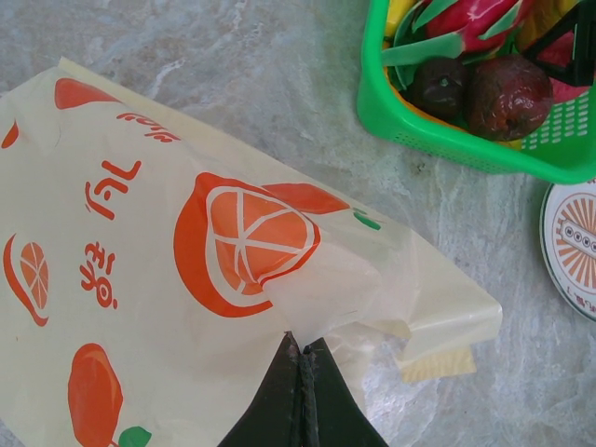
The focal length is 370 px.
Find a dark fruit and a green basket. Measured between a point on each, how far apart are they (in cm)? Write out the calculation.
Dark fruit: at (509, 101), depth ≈ 32.5 cm
Green basket: at (557, 154), depth ≈ 37.1 cm
Gap in the image plane ≈ 8.5 cm
Depth gap = 37.1 - 32.5 = 4.6 cm
Distance = √(gap in the image plane² + depth gap²) = √(8.5² + 4.6²) = 9.7 cm
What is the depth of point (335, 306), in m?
0.114
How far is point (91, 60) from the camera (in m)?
0.319
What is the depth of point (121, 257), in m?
0.167
